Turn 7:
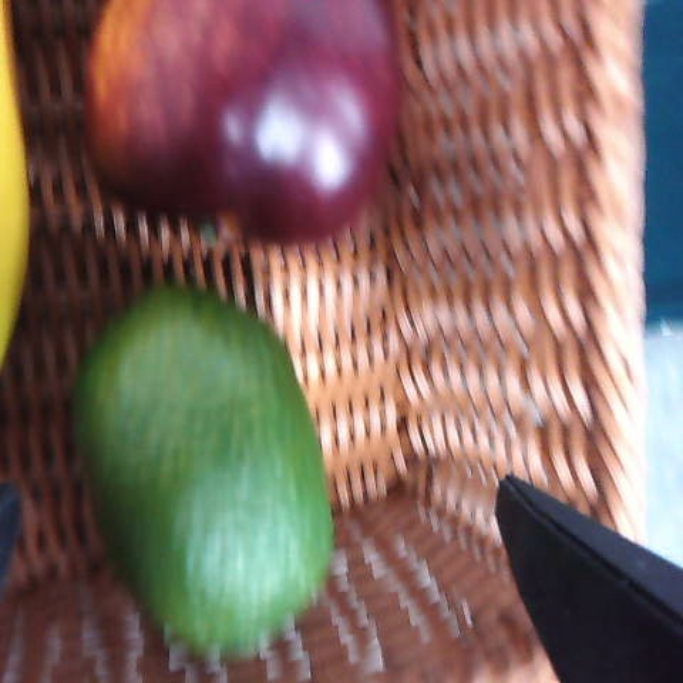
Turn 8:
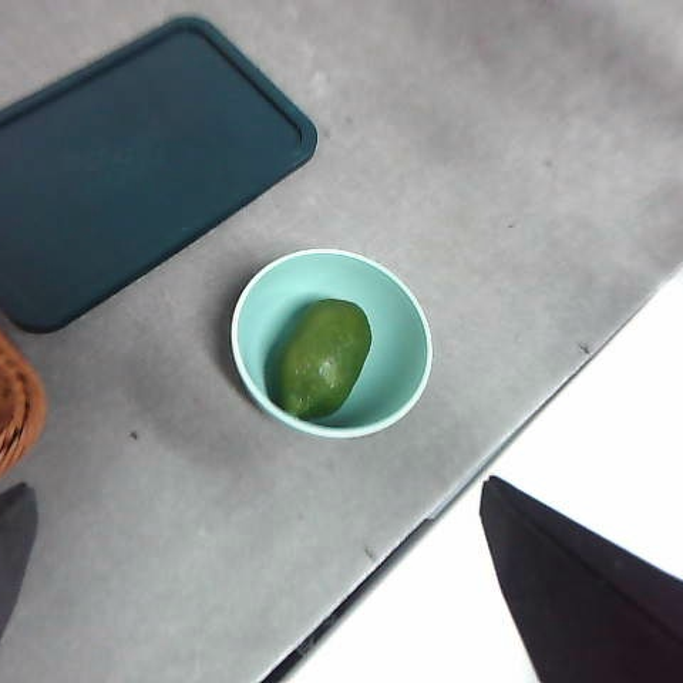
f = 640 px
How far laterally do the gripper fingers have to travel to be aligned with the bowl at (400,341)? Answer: Right: 86 mm
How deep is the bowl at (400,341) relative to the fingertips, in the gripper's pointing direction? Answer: Approx. 272 mm
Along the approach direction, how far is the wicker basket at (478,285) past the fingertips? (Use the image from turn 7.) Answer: Approx. 52 mm
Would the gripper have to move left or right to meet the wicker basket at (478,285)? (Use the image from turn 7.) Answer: Right
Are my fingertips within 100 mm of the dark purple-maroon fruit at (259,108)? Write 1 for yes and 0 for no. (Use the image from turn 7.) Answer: 1
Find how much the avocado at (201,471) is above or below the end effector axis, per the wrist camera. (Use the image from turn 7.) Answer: Up: 4 mm
